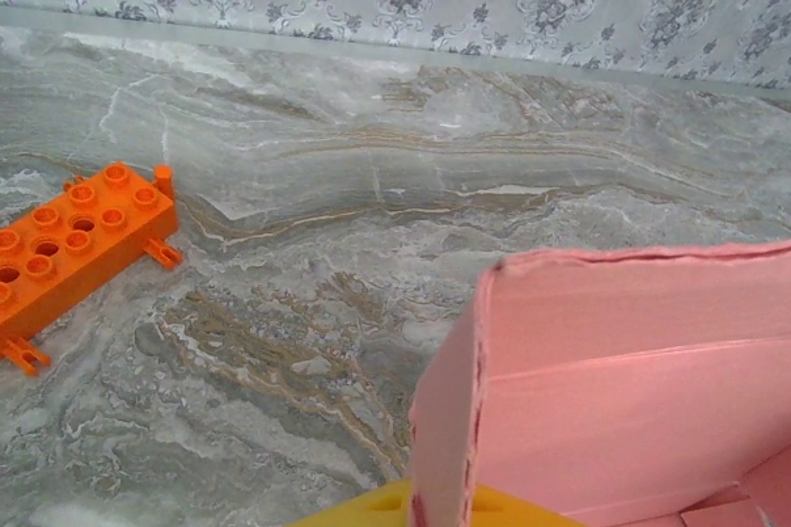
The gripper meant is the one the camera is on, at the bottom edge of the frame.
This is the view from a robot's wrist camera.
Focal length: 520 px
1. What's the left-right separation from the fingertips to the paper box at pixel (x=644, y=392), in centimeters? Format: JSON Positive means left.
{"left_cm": -4.4}
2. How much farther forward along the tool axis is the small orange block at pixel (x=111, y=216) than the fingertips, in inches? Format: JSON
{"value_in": 5.3}
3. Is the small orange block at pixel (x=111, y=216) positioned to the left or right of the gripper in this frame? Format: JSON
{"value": "left"}
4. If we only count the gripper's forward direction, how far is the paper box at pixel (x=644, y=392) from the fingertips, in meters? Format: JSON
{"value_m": 0.021}
